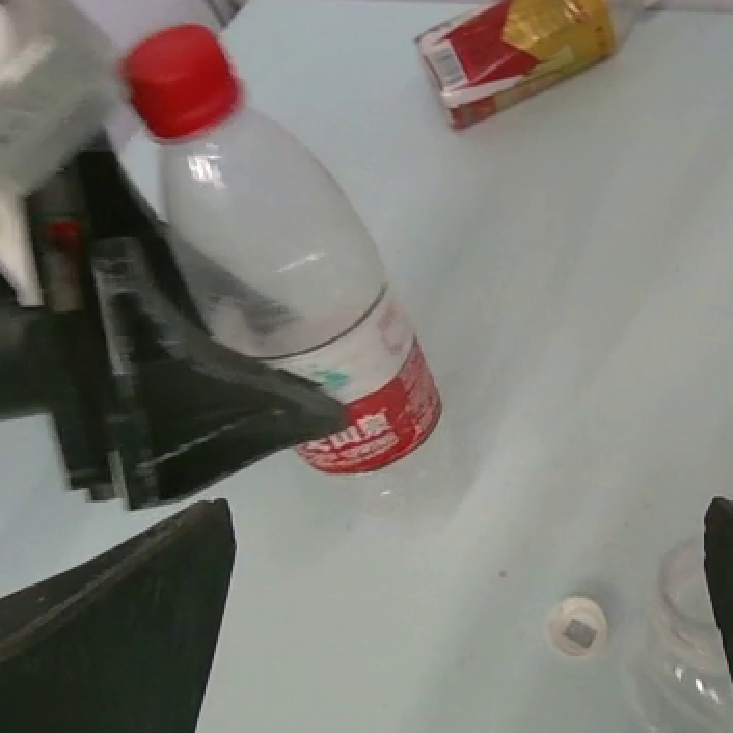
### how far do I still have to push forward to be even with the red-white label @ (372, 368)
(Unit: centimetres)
15.4cm

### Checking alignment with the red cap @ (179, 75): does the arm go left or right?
left

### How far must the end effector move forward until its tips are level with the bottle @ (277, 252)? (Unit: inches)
5.9in

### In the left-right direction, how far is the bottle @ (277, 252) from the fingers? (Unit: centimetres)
left 6.9cm

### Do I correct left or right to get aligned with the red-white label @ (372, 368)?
left

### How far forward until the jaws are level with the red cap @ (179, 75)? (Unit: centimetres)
14.5cm

